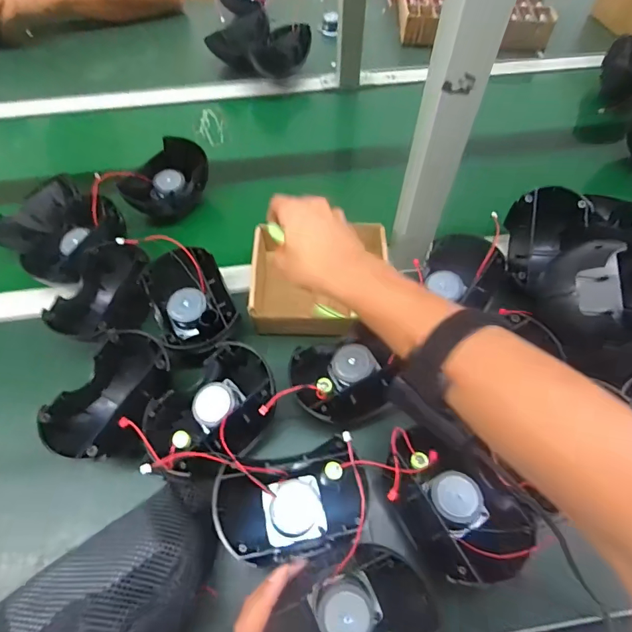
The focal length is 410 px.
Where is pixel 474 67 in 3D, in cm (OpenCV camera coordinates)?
(13.1, -20.6, 34.3)

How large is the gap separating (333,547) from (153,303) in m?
0.316

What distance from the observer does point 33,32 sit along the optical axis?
2.942 feet

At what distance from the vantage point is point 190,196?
1.985 ft

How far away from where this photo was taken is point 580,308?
0.416 meters

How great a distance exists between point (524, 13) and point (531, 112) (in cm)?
26.5

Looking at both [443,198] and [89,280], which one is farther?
[89,280]

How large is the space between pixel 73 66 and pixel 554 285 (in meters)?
1.038

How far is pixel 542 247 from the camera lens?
0.549m

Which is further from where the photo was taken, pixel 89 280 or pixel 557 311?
pixel 89 280

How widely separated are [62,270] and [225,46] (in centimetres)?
57.9

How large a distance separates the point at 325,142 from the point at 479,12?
641 mm

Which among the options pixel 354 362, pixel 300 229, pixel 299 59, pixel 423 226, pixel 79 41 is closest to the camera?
pixel 300 229

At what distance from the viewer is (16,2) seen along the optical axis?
835mm

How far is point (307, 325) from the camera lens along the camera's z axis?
47.2 centimetres

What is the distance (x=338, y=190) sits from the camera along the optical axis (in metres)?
0.967

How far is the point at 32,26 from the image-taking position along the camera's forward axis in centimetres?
88.7

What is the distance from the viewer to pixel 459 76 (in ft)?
1.136

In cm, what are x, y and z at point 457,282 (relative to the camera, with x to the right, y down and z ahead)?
(16.7, -4.0, 48.7)

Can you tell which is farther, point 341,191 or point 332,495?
point 341,191

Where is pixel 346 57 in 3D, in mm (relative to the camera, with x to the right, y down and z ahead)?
(56, -465, 744)

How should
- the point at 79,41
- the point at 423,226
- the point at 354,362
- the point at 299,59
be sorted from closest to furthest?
the point at 354,362, the point at 423,226, the point at 299,59, the point at 79,41

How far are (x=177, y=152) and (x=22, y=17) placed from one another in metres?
0.616
